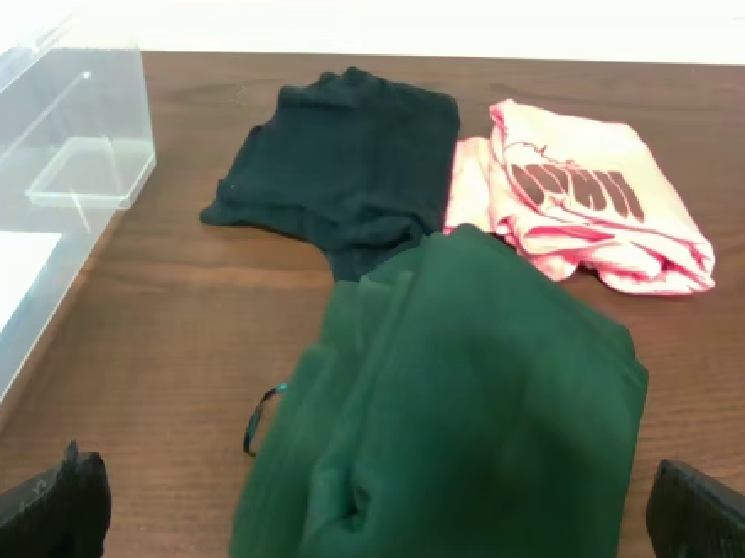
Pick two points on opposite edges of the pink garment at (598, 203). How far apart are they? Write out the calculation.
Actual size ≈ 15.6 cm
Edges: (454, 173), (695, 224)
Size in the image = √((695 − 454)² + (224 − 173)²) = 246 px
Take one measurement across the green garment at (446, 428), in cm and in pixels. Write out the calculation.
Actual size ≈ 13.9 cm
Edges: (284, 401), (631, 460)
Size in the image = √((631 − 284)² + (460 − 401)²) = 352 px
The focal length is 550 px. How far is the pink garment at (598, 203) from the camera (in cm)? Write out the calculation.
Distance from the camera = focal length × actual size / size in the image = 550 × 15.6 / 246 = 34.9 cm
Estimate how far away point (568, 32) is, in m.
0.562
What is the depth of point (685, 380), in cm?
28.4
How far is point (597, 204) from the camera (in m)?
0.313
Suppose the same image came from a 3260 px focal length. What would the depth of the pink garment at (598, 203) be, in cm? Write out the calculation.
Distance from the camera = focal length × actual size / size in the image = 3260 × 15.6 / 246 = 206.7 cm
